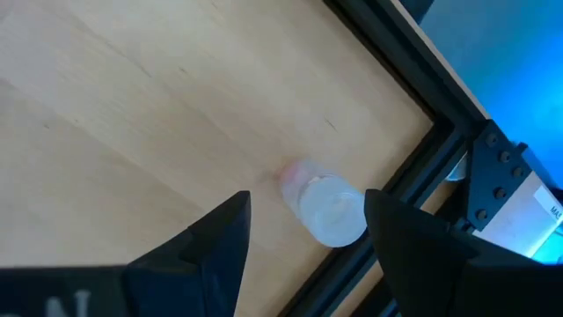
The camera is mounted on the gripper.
Q: How far apart are the jaw tips and the pink bottle at (327, 204)?
A) 1.3 inches
B) 0.6 inches
A: A
